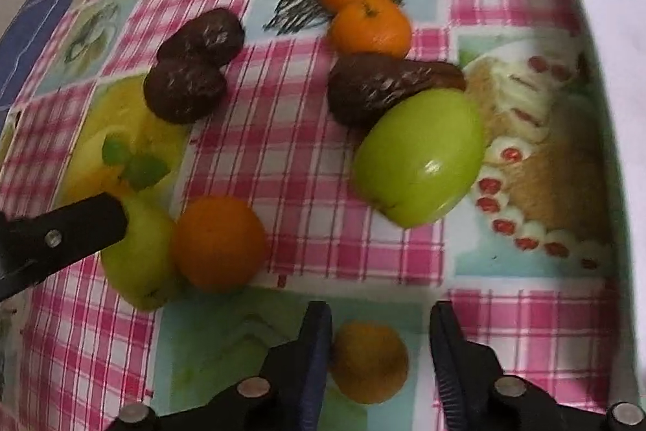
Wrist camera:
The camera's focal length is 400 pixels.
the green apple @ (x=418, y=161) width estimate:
4 cm
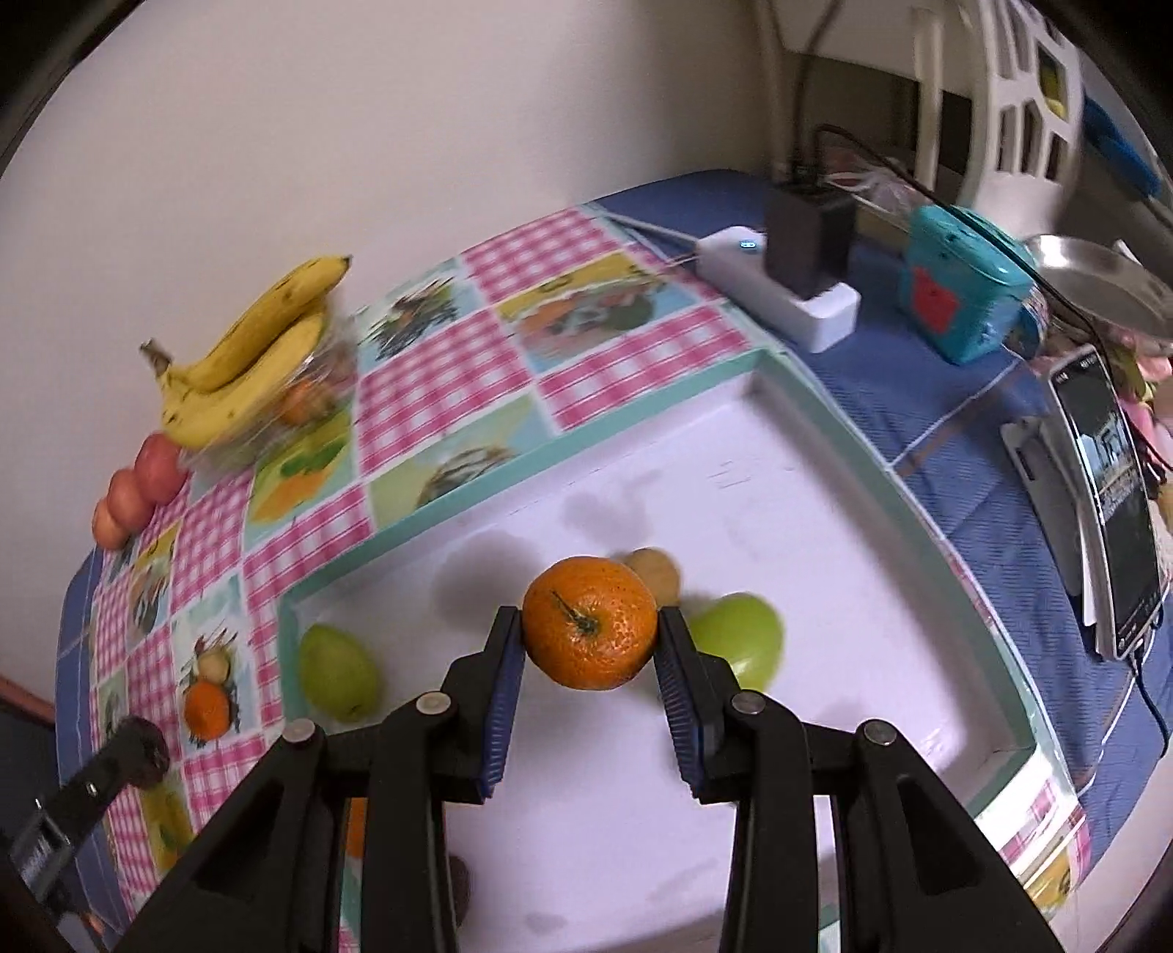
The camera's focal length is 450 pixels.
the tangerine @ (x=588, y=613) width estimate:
3 cm
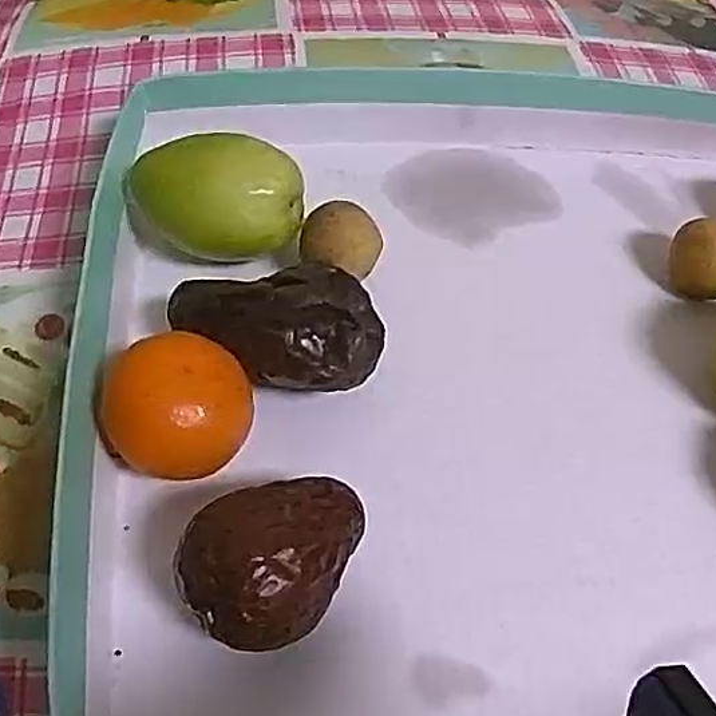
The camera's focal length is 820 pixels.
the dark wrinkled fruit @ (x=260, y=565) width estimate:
3 cm
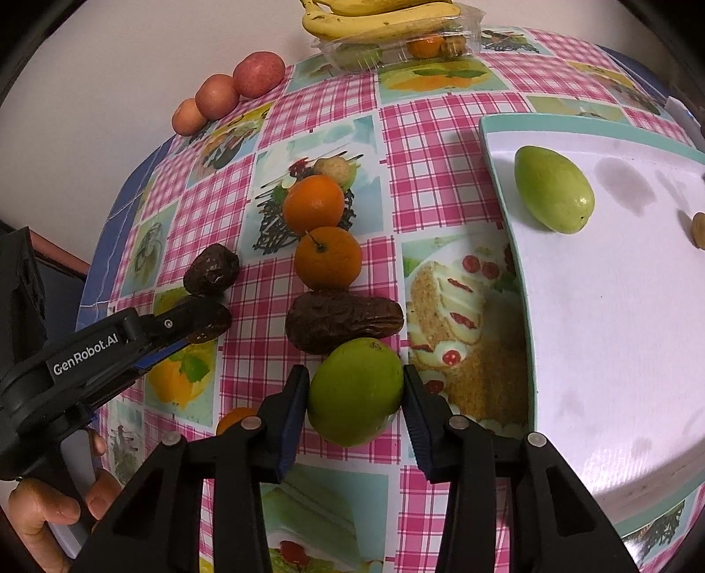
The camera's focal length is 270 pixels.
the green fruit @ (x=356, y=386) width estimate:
3 cm
